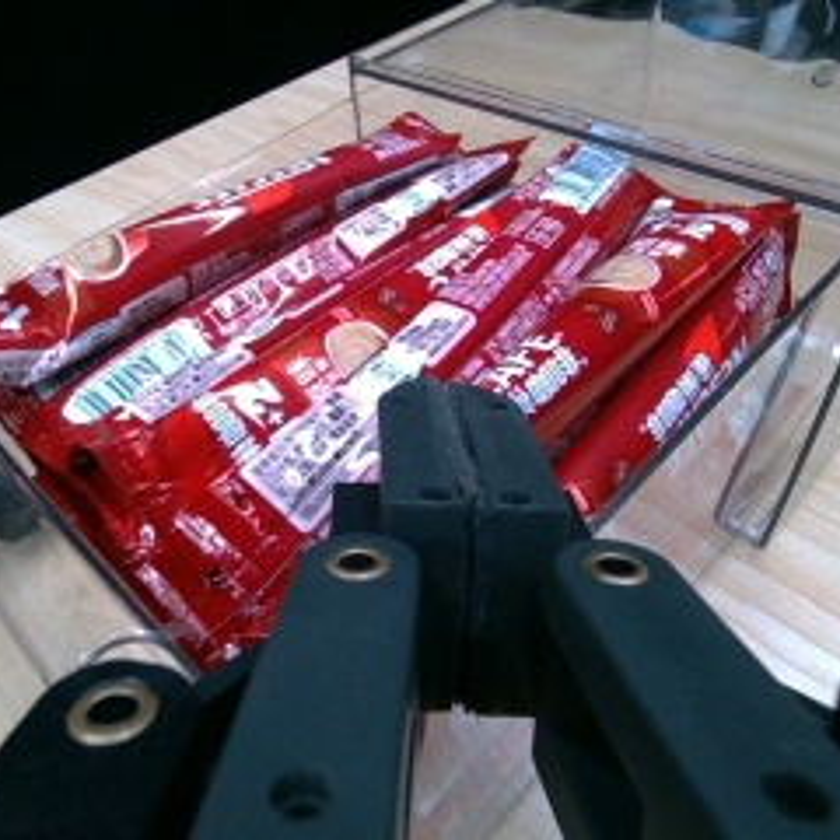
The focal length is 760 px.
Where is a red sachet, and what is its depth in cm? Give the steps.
Position in the image: (96, 292)
Endpoints: (166, 210), (207, 287)
Size in pixels = √((207 − 166)² + (287 − 210)²) = 87 px
True size ≈ 1.9 cm
Distance = focal length × true size ÷ size in pixels = 760 × 1.9 ÷ 87 = 16.6 cm
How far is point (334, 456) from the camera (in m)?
0.12
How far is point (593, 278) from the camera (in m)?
0.15
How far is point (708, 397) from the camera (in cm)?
13.0
